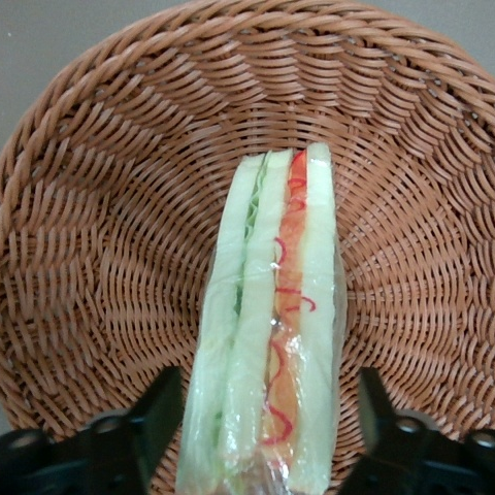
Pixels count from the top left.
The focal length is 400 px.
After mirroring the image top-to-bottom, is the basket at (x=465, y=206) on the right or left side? right
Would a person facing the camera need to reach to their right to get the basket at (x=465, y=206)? no
